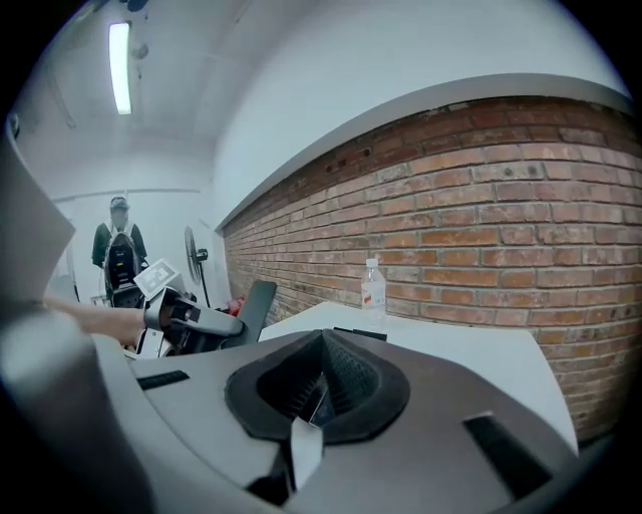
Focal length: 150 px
Estimate how far from the lens the spot at column 211, row 300 is. Answer in cm. A rough figure will do. Number only.

214

Estimate how far from the lens the spot at column 353, row 121 is. Answer in cm. A rough figure will do. Number only.

40

Estimate how far from the lens the spot at column 379, row 370 is. Answer in cm. A rough figure will do. Number only.

6

Estimate how far from the lens the spot at column 297, row 361 is. Answer in cm. A rough figure will do. Number only.

8

Estimate how far from the lens the spot at column 302, row 355 is. Answer in cm. A rough figure will do. Number only.

8

Estimate how far from the lens the spot at column 299, row 322 is. Answer in cm. A rough figure will do. Number only.

54

